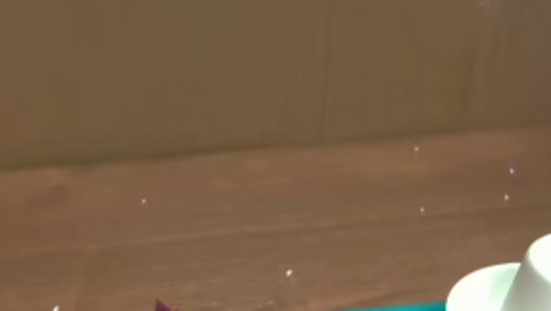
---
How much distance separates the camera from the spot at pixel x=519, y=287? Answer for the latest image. roughly 30.9 centimetres
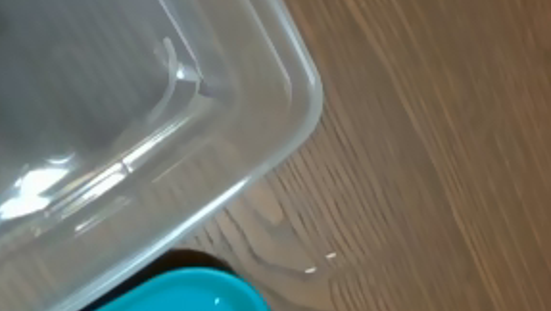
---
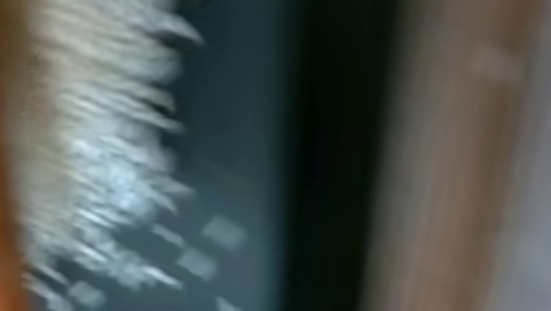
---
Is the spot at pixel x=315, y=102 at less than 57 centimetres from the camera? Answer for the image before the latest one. yes
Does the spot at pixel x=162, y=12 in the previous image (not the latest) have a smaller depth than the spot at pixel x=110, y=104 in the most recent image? no
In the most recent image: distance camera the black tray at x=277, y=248 roughly 15.5 centimetres
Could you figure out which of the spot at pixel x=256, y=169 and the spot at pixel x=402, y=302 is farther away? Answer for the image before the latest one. the spot at pixel x=402, y=302
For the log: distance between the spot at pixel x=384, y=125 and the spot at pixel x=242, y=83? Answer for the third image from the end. roughly 15.4 centimetres
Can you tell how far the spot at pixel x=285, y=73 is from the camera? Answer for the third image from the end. roughly 61.2 centimetres
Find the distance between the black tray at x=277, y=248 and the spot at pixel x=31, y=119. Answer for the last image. roughly 6.6 centimetres
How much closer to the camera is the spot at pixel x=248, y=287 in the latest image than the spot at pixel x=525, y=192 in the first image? 39.8 centimetres
